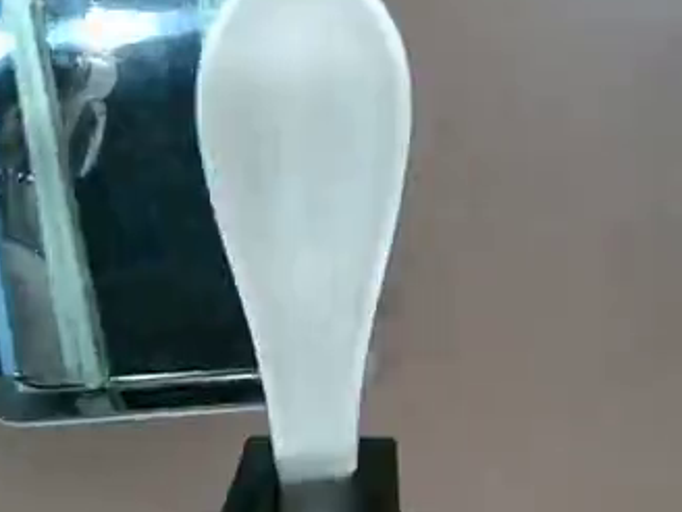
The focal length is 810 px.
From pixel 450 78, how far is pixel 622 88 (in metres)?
0.081

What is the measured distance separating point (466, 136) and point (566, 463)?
0.175 meters

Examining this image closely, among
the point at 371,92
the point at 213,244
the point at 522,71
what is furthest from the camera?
the point at 213,244

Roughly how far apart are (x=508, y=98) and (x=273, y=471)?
0.273 meters

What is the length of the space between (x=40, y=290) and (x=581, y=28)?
297mm

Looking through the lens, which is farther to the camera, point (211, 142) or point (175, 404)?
point (175, 404)

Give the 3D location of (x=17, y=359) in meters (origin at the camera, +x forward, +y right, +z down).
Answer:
(0.430, -0.168, 0.053)

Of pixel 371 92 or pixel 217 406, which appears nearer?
pixel 371 92

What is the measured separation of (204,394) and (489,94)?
0.207 m

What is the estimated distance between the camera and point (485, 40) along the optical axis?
367mm

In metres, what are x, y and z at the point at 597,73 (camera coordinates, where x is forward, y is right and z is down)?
(0.366, 0.120, -0.085)

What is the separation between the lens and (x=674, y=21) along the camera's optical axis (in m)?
0.356

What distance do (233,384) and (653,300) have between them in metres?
0.213

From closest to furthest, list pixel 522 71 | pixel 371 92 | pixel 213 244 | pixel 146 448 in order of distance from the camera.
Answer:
pixel 371 92 → pixel 522 71 → pixel 213 244 → pixel 146 448

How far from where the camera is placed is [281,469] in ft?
0.485

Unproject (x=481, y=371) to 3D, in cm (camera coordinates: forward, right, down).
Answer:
(40.8, 7.1, 5.7)

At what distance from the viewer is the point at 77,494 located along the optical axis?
0.448 meters

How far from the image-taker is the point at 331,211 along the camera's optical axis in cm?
14.4

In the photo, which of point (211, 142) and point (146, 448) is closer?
point (211, 142)

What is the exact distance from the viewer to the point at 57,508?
452 mm

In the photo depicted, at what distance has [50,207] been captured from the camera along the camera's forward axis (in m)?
0.407

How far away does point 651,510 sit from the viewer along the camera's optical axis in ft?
1.368

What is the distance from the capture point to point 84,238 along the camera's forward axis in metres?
0.410
